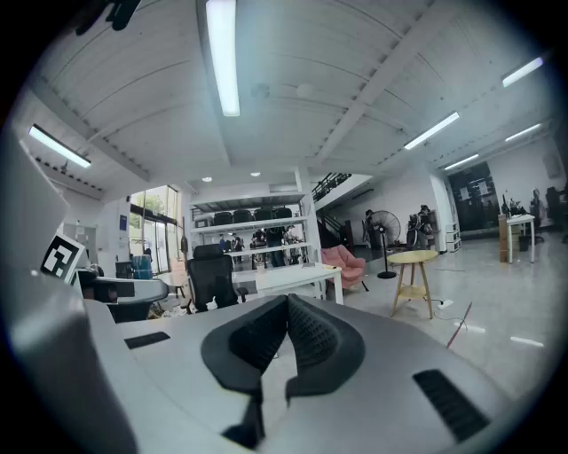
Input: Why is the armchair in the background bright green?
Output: It isn't green; it's pink.
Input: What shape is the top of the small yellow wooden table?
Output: The tabletop is round.
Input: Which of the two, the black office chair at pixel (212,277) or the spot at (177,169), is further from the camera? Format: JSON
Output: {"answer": "spot at (177,169)"}
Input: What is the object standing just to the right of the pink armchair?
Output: It is a large black fan on a stand.
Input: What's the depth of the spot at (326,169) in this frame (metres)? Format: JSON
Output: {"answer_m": 3.26}
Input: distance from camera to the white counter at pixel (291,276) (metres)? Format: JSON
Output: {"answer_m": 1.34}
